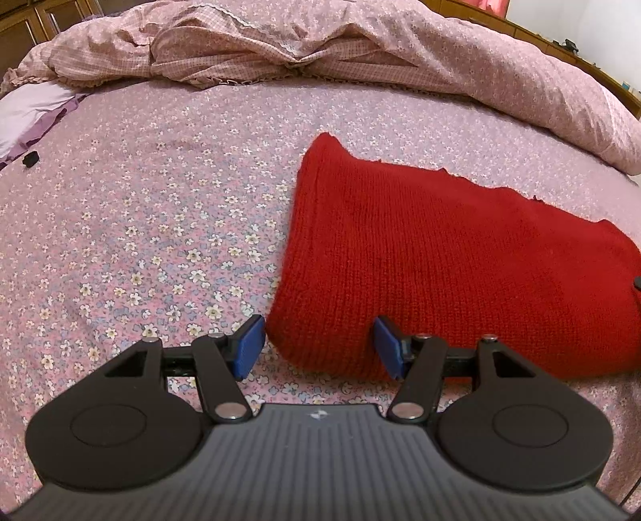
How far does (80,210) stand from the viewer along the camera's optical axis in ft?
0.760

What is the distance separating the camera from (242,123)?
0.357 metres

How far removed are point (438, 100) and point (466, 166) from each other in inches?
9.22

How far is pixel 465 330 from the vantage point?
0.143 metres

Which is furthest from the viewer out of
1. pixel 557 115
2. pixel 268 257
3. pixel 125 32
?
pixel 557 115

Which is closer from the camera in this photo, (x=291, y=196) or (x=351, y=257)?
(x=351, y=257)

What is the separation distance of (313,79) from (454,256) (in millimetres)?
456

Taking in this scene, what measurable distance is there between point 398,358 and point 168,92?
551 millimetres

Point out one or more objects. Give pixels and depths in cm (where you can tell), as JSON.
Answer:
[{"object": "rumpled pink quilt", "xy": [360, 48], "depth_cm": 42.2}, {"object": "pale purple cloth", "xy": [28, 112]}, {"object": "bed", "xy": [140, 224], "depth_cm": 22.7}, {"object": "folded red knitted sweater", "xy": [440, 261], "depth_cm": 16.8}]

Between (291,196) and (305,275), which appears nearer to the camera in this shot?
(305,275)

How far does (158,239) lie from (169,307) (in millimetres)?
68

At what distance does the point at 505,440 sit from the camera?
0.045m

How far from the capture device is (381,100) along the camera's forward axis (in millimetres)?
437

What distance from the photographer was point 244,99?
16.06 inches

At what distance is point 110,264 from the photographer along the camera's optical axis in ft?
0.643

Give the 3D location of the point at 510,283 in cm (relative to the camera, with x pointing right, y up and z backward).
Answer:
(12.1, -2.0, -16.3)

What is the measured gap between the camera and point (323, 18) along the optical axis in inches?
16.81

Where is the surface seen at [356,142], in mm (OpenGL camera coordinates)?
(43, 134, -348)
